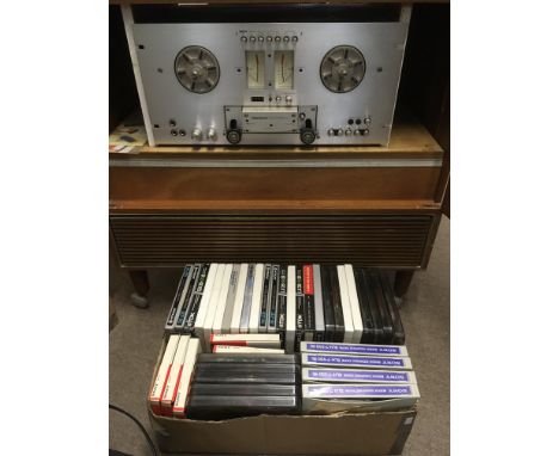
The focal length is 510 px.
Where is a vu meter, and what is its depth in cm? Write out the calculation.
Location: (283, 69)
Edges: (283, 50), (283, 88)
Apparent size = 88 - 50 = 38 px
Actual size ≈ 6.7 cm
Depth = focal length × actual size / apparent size = 510 × 6.7 / 38 = 89.9 cm
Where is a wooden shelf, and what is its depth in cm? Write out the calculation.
Location: (397, 148)
Edges: (110, 155), (437, 143)
Apparent size = √((437 - 110)² + (155 - 143)²) = 327 px
Actual size ≈ 62.2 cm
Depth = focal length × actual size / apparent size = 510 × 62.2 / 327 = 97.0 cm
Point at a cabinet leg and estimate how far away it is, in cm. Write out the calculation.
Location: (140, 287)
Edges: (137, 270), (141, 306)
Apparent size = √((141 - 137)² + (306 - 270)²) = 36 px
Actual size ≈ 8.5 cm
Depth = focal length × actual size / apparent size = 510 × 8.5 / 36 = 120.4 cm
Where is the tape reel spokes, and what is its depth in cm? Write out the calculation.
Location: (342, 68)
Edges: (330, 90), (355, 48)
Apparent size = √((355 - 330)² + (90 - 48)²) = 49 px
Actual size ≈ 8.5 cm
Depth = focal length × actual size / apparent size = 510 × 8.5 / 49 = 88.5 cm
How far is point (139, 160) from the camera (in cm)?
98.2
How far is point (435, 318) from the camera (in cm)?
121.8
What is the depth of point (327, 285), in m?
0.985
